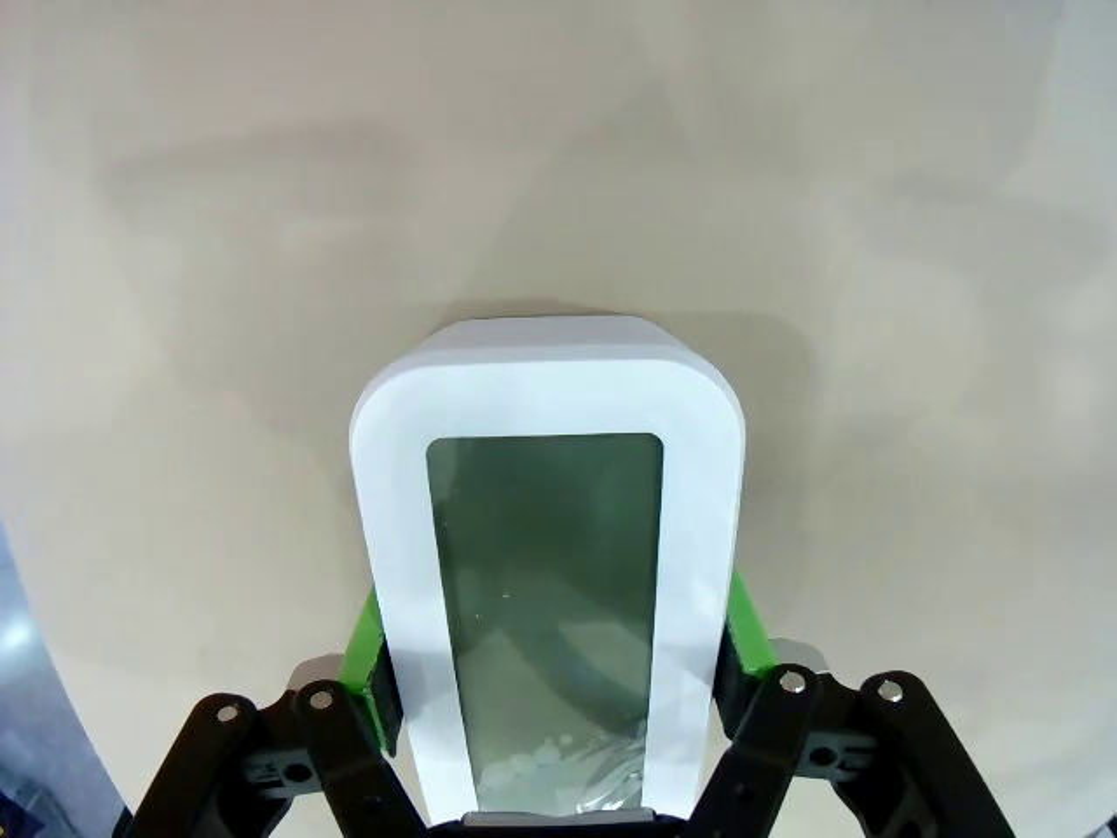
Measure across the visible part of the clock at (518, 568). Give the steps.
Real size ≈ 6.7 cm
Edges: (371, 571), (731, 564)
Size in pixels = √((731 - 371)² + (571 - 564)²) = 360 px
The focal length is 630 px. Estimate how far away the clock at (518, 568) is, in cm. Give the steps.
Depth = focal length · real size / size in pixels = 630 · 6.7 / 360 = 11.7 cm
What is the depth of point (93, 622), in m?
0.183
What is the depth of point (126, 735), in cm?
20.6
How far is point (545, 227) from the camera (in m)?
0.138
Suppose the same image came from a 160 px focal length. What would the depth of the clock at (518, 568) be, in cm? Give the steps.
Depth = focal length · real size / size in pixels = 160 · 6.7 / 360 = 3.0 cm
